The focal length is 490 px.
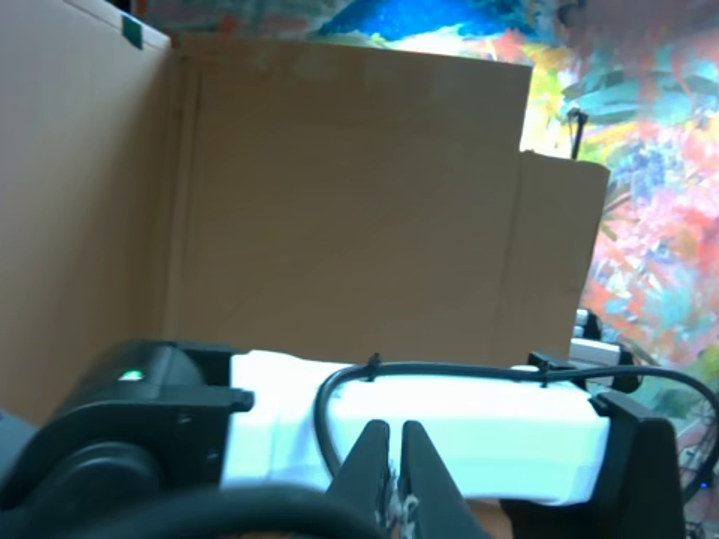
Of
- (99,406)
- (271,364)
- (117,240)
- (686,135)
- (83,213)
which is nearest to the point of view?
(99,406)

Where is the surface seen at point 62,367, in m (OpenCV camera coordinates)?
(-0.468, 0.155, 0.802)

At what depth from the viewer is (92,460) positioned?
15.8 centimetres

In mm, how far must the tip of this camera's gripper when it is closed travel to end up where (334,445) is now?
109

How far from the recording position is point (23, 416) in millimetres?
746

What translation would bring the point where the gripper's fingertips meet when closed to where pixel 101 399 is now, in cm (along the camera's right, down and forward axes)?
(-9.3, 1.0, 7.5)

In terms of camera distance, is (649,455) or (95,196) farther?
(95,196)

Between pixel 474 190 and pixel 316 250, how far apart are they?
12.28 inches

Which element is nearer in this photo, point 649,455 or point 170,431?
point 170,431

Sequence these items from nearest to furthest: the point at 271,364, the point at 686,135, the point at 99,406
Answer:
the point at 99,406 → the point at 271,364 → the point at 686,135

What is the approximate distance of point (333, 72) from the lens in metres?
0.884

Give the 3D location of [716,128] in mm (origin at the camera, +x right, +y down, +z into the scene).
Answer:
(1579, -627, 2005)

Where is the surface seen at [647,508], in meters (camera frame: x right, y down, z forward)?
(0.142, 0.118, 0.226)

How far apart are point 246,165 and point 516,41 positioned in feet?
6.066

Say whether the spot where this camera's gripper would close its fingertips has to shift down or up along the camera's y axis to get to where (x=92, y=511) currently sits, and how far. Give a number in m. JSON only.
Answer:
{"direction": "down", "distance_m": 0.042}

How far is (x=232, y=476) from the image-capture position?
0.183m

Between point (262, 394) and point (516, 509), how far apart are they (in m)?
0.187

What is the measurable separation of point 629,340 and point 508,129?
1.841 m

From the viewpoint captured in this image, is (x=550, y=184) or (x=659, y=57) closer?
(x=550, y=184)

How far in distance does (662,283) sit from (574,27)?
4.125 ft

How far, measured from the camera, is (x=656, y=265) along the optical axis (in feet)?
7.028

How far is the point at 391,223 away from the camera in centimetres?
88.6

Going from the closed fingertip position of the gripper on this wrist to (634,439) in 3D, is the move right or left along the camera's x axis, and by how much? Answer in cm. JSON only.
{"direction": "right", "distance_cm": 12.2}

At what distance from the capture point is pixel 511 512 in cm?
28.7

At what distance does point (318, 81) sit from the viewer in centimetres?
89.2

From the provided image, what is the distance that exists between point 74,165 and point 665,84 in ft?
7.583

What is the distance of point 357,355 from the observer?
3.056 ft
